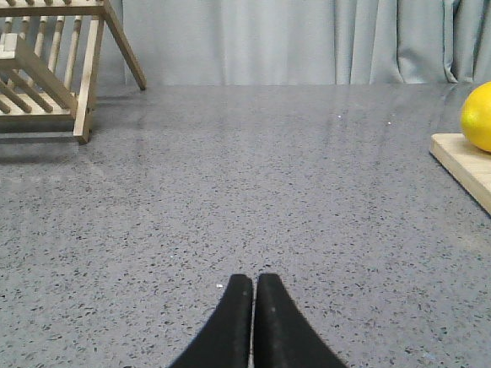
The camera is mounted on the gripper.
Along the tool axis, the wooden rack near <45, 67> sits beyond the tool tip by 12.6 in.
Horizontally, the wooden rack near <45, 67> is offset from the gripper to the left.
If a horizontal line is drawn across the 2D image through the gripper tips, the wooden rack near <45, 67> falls above it.
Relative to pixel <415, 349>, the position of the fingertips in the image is higher.
